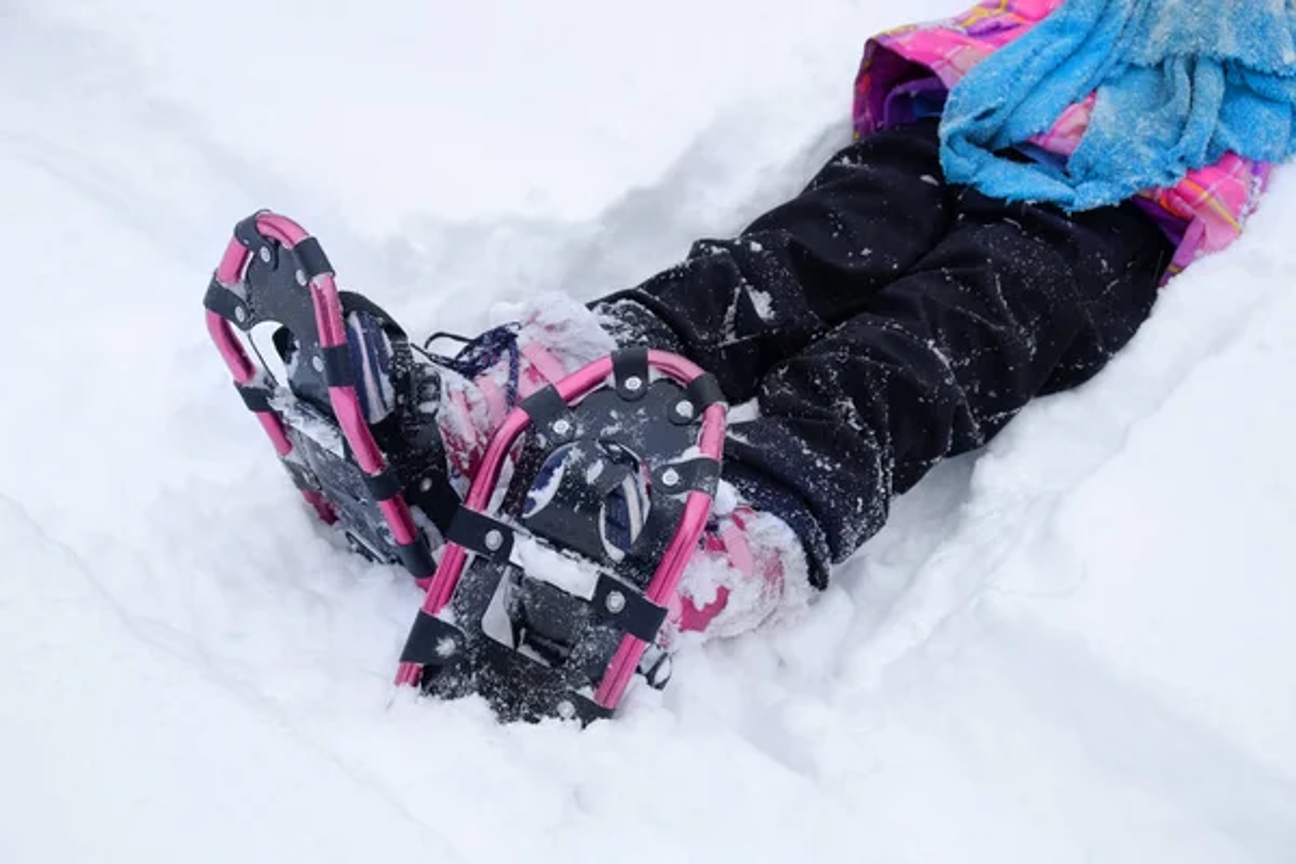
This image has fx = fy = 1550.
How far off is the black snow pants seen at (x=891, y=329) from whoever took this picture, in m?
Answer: Approximately 1.348 meters
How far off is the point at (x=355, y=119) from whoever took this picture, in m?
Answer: Approximately 1.623 meters
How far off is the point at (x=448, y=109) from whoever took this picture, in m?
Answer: Approximately 1.649 meters
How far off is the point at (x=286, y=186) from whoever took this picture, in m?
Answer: Approximately 1.542 meters
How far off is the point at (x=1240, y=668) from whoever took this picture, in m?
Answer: Approximately 1.169 meters
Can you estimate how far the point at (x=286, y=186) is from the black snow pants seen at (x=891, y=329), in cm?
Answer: Approximately 62.2 centimeters
